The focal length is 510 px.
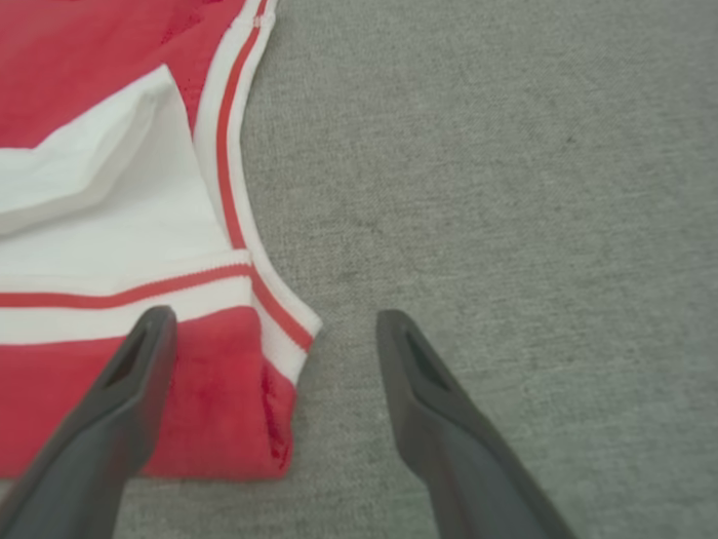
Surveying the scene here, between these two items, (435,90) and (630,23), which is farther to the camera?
(630,23)

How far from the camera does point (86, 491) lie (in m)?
0.062

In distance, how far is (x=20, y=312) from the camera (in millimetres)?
112

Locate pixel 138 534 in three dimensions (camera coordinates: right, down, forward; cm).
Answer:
(-4.5, 5.6, 9.8)

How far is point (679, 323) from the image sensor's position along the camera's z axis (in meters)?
0.128

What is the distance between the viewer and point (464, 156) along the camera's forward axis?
156 mm

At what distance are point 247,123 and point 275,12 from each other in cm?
7.0

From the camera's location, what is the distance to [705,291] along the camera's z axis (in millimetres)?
133

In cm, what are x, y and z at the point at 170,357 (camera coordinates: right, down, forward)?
(-3.6, 1.7, 9.4)

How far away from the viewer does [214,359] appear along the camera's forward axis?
108 mm

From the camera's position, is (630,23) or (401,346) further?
(630,23)

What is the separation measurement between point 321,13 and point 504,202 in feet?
0.374

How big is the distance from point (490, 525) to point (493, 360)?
5.5cm

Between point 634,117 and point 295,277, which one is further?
point 634,117

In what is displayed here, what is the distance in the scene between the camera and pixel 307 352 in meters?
0.118

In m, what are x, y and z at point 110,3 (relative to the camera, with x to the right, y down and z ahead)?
(-0.098, -0.107, 0.188)

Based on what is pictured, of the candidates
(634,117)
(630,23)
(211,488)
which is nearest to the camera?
(211,488)

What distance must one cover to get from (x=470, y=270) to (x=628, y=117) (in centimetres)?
7.5

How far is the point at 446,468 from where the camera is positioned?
0.077 metres

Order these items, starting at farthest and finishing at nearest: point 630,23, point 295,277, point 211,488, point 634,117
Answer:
1. point 630,23
2. point 634,117
3. point 295,277
4. point 211,488

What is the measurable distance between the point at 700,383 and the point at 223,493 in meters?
0.103

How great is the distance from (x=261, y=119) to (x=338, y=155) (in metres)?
0.032

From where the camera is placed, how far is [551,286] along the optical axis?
5.19 inches
